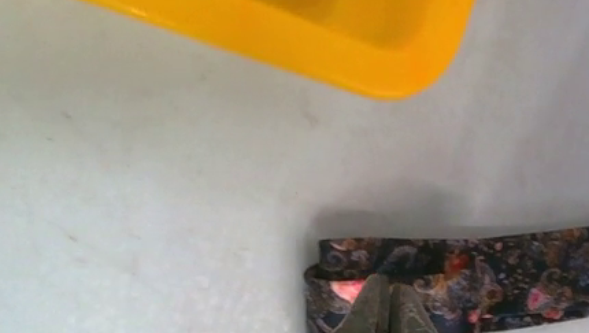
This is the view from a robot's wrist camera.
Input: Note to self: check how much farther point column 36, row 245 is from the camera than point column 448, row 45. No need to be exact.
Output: 5 centimetres
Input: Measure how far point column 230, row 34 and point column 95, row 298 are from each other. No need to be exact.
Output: 11 centimetres
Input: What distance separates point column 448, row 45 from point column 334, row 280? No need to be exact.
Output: 9 centimetres
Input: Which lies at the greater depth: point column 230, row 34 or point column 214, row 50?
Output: point column 214, row 50
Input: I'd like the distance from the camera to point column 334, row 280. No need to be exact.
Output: 19 centimetres
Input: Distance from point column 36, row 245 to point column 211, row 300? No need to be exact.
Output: 5 centimetres
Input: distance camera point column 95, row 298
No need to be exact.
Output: 19 centimetres
